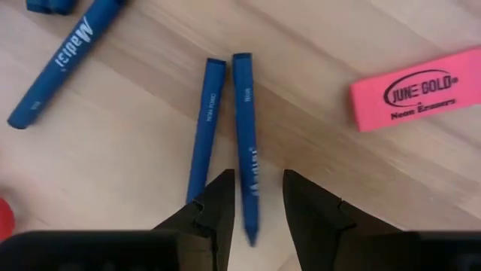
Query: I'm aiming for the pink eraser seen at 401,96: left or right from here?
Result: Right.
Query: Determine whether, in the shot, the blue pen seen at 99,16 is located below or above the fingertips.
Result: Above.
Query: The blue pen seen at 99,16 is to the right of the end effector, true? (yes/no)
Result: No.
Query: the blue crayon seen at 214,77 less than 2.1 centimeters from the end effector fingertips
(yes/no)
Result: No.
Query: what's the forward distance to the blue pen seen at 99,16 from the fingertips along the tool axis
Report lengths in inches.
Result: 0.4 inches.
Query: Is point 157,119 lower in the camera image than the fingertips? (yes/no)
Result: No.
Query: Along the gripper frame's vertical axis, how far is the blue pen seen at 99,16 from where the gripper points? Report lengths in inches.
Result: Up: 2.6 inches.
